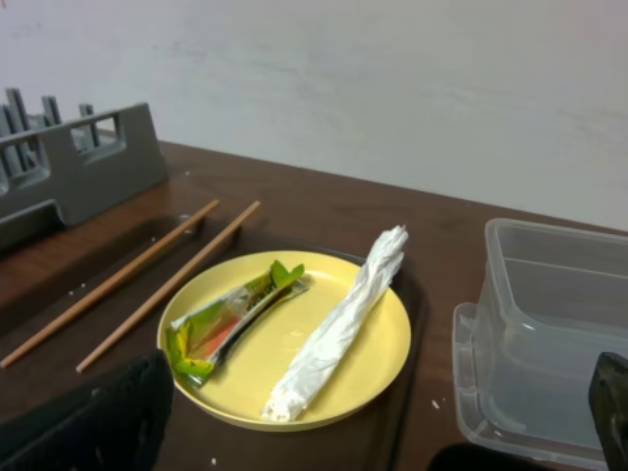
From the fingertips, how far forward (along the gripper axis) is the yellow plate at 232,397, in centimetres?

Looks like 13.6 centimetres.

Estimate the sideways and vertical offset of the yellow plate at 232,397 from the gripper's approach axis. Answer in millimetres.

The gripper should go 95 millimetres to the left and 142 millimetres down.

